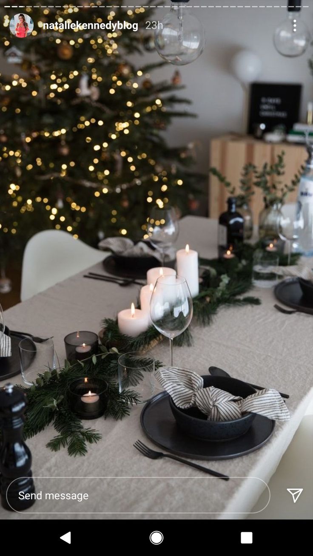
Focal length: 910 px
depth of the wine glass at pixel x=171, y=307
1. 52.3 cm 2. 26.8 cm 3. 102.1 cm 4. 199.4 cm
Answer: 4.
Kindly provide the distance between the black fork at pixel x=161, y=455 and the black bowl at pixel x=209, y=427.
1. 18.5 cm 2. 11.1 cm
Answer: 2.
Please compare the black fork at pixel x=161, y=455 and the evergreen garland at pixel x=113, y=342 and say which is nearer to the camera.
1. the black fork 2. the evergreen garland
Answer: 1.
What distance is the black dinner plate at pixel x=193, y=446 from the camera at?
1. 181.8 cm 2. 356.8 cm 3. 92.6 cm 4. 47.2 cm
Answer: 1.
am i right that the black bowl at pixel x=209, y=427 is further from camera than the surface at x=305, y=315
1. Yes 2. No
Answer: 2.
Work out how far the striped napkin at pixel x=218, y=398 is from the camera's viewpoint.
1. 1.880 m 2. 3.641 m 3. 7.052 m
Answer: 1.
